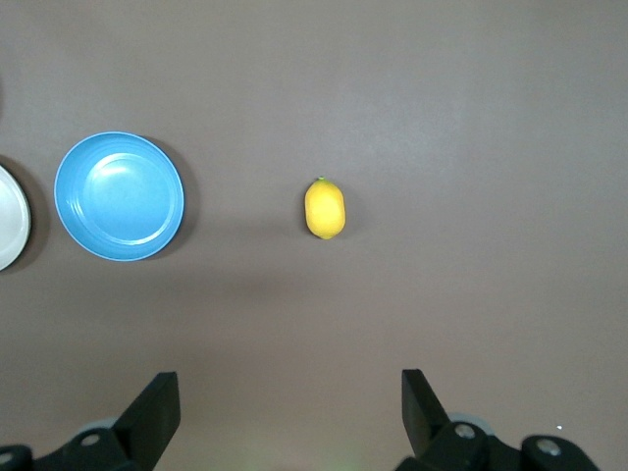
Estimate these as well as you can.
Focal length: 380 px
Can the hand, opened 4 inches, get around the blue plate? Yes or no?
No
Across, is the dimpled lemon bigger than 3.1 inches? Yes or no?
No
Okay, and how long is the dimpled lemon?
About 3.6 inches
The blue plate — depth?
About 23.2 inches
